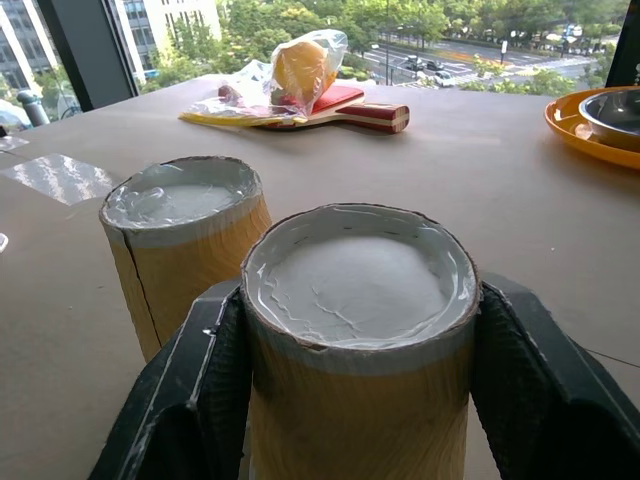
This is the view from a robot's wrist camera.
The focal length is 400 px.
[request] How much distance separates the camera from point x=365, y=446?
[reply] 0.076 m
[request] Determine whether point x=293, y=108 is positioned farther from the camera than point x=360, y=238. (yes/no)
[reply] Yes
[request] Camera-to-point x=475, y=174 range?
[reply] 0.346 m
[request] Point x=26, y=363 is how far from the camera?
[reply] 0.207 m
